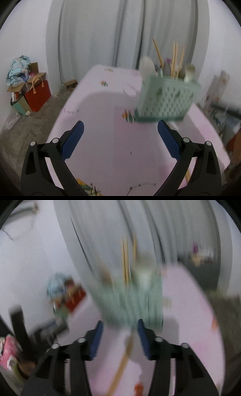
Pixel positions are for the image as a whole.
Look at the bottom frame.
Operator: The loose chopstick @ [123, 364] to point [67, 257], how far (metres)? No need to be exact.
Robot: roughly 1.39 metres
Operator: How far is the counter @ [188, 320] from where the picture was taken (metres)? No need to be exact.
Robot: It's roughly 0.22 metres from the lens.
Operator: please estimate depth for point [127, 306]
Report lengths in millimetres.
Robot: Its depth is about 215 millimetres.
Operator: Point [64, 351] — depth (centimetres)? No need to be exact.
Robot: About 6 centimetres.
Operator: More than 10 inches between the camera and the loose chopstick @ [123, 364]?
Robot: no
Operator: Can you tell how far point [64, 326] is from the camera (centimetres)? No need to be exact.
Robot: Roughly 17 centimetres from the viewpoint.
